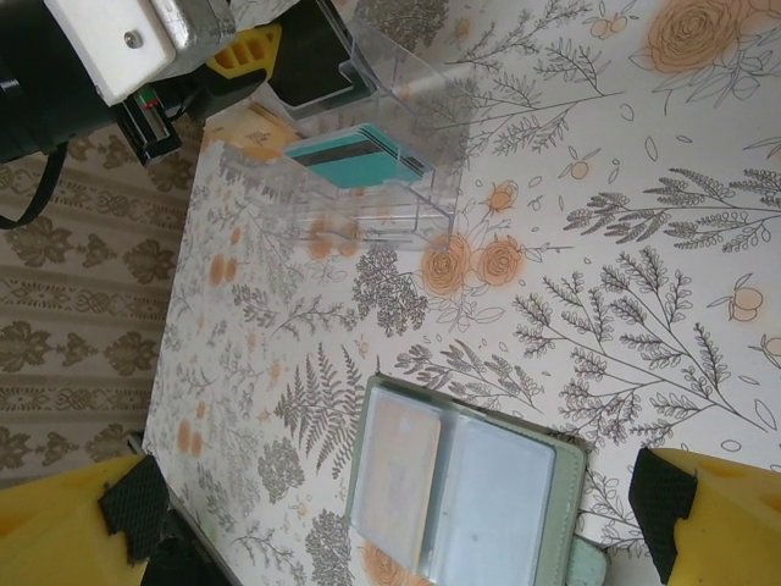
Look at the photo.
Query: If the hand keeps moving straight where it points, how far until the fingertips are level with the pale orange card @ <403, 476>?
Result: about 0.143 metres
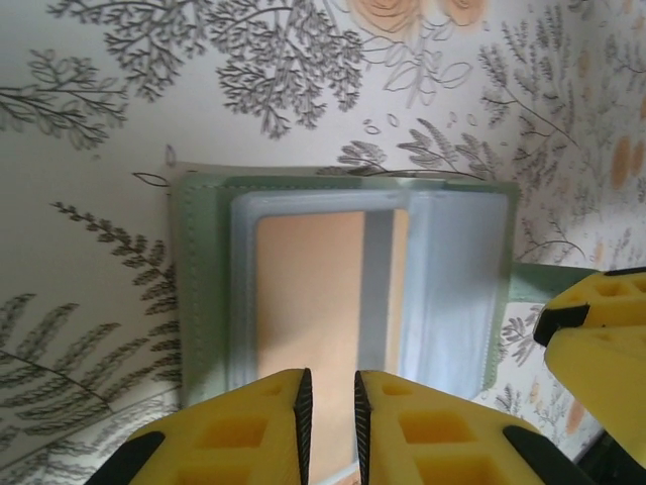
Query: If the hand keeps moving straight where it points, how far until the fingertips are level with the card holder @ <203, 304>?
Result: about 0.014 metres
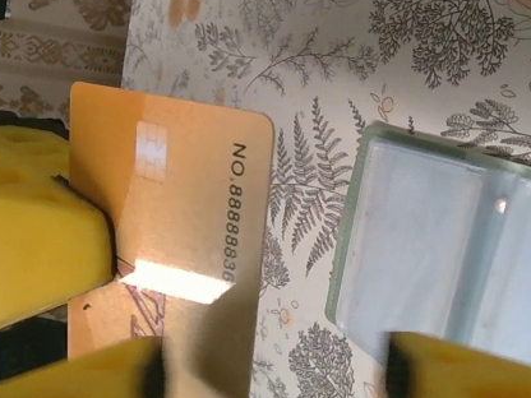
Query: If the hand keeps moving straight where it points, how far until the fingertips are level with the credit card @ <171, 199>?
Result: about 0.013 metres
